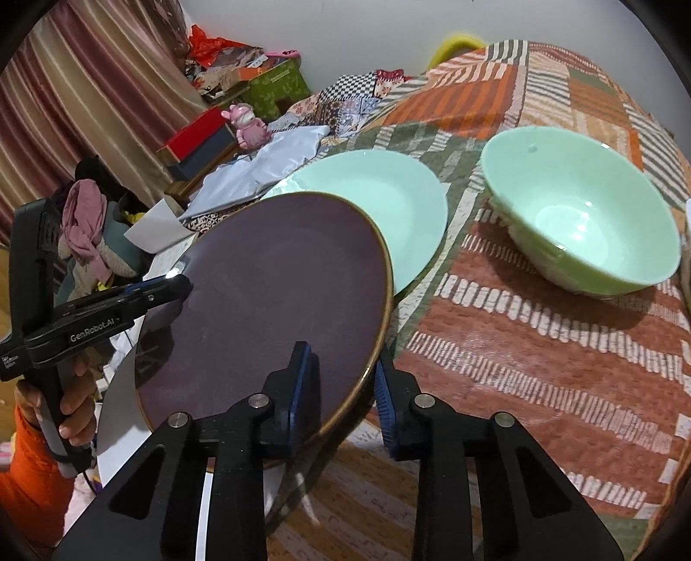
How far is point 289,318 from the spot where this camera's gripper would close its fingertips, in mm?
39

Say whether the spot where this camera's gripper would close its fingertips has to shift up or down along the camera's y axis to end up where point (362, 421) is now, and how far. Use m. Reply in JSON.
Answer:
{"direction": "down", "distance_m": 0.027}

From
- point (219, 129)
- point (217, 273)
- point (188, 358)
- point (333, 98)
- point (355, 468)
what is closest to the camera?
point (355, 468)

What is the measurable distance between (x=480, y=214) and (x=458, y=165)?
7.1 centimetres

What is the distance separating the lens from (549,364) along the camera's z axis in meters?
0.09

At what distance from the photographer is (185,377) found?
0.484 feet

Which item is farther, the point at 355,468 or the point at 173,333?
the point at 173,333

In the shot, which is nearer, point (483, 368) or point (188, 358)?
point (483, 368)

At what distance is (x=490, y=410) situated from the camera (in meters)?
0.09

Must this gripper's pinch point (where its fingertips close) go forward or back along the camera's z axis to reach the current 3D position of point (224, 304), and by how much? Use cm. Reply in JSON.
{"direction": "forward", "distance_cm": 4.7}

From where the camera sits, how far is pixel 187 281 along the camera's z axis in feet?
0.63

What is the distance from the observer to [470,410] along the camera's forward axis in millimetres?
98

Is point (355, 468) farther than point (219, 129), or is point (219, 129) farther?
point (219, 129)

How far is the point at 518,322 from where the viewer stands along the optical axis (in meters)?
0.11

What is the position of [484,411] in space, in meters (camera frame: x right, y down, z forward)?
(0.064, 0.054, 0.095)

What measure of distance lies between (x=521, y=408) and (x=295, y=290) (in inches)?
5.33

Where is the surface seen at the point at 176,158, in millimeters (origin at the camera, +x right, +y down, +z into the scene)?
(-586, -468, 762)

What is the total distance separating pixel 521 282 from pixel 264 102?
1.47m

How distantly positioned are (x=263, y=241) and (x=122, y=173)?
1.50 metres

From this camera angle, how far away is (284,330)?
0.14m

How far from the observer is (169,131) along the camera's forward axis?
114.5cm

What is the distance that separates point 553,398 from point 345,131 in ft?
2.90

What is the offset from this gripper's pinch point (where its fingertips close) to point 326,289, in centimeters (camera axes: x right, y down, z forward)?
(-0.7, -3.5, 1.5)

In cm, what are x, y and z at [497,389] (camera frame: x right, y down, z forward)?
(7.1, 4.6, 9.8)

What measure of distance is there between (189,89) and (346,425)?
5.988 ft

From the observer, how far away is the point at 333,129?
2.570 ft

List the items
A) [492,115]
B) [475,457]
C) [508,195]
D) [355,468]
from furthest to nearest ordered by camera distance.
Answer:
[492,115], [508,195], [355,468], [475,457]
